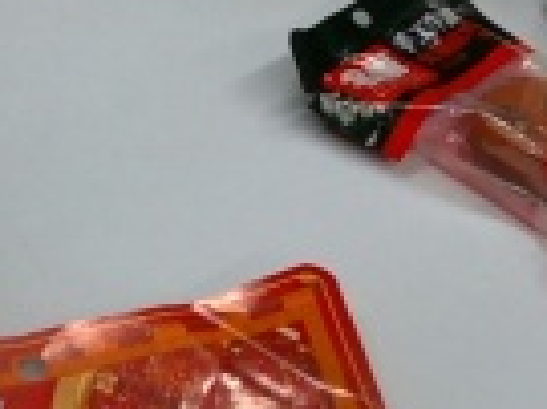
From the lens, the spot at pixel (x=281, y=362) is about 25.7 centimetres away.
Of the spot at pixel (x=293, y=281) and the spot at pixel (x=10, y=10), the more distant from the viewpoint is the spot at pixel (x=10, y=10).
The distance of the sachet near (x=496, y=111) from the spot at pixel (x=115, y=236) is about 14.7 centimetres.
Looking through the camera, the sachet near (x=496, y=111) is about 32.8 centimetres away.
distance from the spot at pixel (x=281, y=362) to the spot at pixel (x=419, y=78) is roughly 14.6 centimetres
